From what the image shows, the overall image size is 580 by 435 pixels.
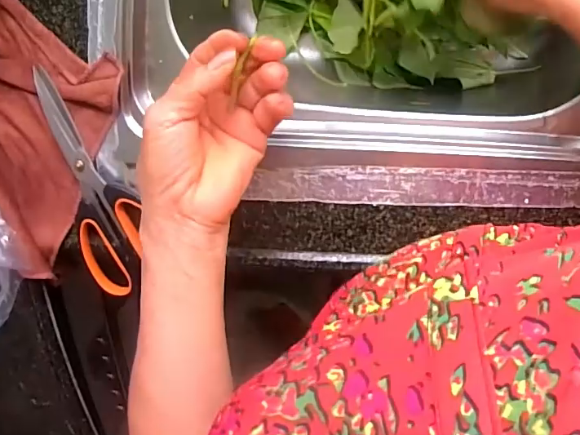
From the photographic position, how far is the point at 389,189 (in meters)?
0.35

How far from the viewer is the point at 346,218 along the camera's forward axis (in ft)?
1.19

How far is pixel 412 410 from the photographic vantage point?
0.16m

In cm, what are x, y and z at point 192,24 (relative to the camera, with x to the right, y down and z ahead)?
(-10.0, -17.7, 44.5)

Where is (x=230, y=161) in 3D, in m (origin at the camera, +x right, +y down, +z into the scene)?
(-0.035, -0.031, 0.288)

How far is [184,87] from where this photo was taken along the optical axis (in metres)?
0.26

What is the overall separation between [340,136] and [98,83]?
0.604 feet

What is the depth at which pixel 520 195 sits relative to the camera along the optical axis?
337 mm

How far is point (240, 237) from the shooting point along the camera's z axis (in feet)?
1.24

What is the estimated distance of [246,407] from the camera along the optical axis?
0.18m

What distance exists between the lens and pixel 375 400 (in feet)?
0.54

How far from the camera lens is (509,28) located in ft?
1.10

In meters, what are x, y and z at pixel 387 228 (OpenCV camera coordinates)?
(0.071, 0.008, 0.361)
